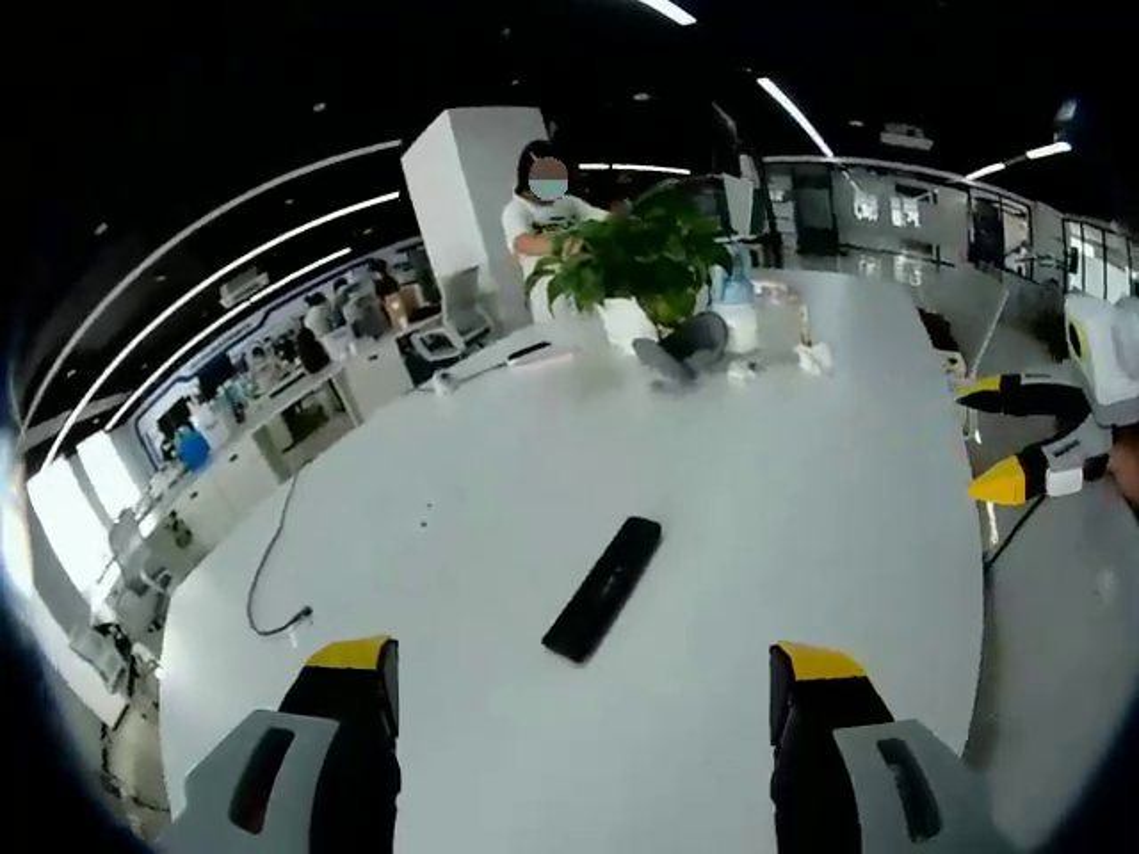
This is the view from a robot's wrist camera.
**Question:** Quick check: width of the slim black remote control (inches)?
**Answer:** 1.6 in.

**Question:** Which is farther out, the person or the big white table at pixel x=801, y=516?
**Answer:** The person.

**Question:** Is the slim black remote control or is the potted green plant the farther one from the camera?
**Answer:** The potted green plant.

